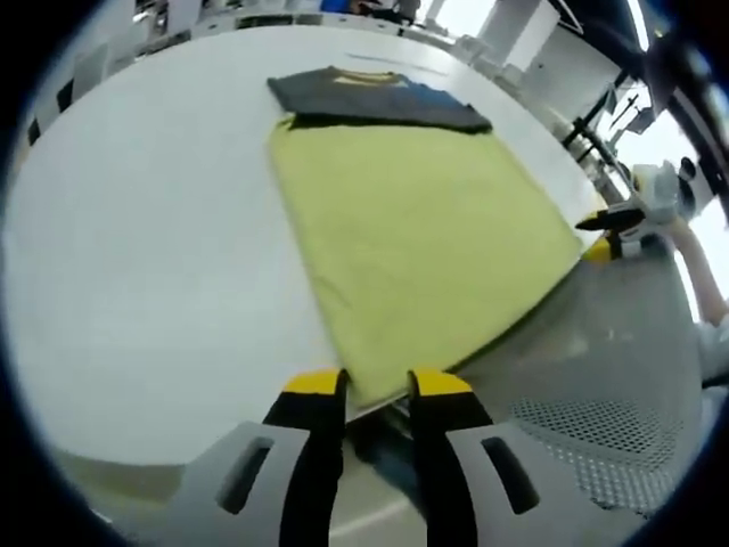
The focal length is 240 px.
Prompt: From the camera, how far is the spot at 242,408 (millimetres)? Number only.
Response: 96

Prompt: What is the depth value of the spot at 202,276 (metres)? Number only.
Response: 0.12

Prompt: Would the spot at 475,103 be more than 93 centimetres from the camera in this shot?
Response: nope

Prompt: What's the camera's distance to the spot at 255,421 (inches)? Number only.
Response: 4

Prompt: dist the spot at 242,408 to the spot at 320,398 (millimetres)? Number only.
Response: 55

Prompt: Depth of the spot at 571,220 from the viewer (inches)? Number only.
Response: 12

